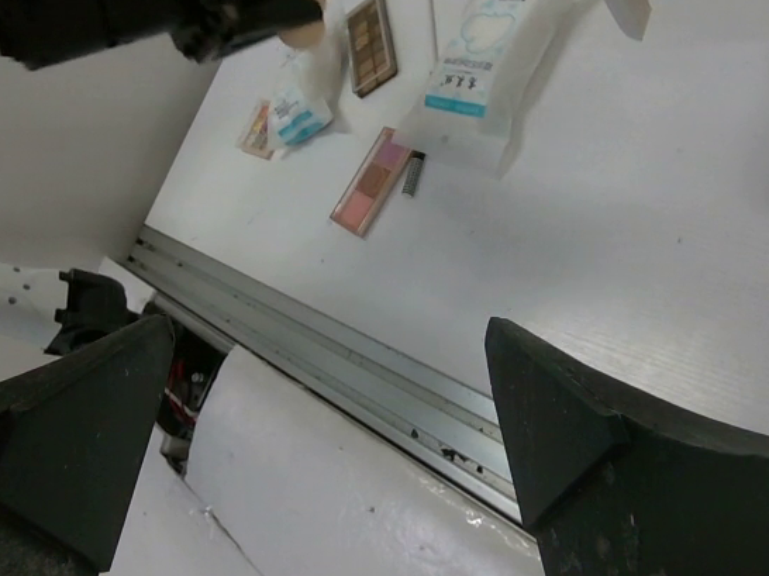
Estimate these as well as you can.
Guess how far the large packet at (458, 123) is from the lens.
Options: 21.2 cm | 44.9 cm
44.9 cm
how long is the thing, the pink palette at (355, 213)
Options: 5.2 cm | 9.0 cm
9.0 cm
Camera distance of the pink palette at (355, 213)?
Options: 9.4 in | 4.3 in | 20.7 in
20.7 in
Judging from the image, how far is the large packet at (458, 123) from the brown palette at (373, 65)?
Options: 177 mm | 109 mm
177 mm
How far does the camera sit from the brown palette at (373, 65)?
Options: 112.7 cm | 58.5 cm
58.5 cm
